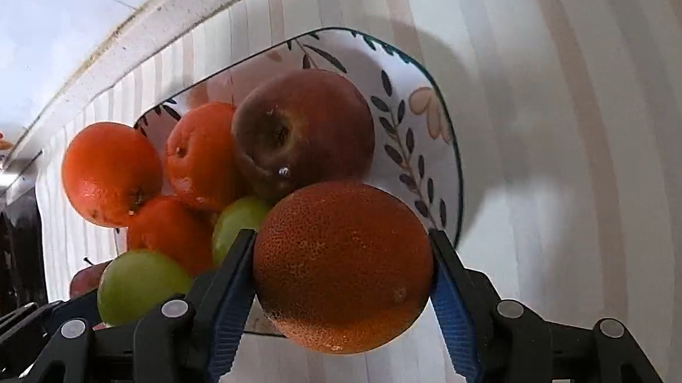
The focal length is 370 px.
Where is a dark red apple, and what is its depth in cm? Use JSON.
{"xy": [302, 129], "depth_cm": 14.0}
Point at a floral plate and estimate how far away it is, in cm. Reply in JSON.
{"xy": [417, 163], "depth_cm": 16.5}
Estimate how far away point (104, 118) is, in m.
0.352
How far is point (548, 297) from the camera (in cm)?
13.8
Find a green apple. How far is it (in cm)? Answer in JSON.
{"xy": [138, 280], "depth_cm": 14.4}
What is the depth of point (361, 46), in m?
0.173
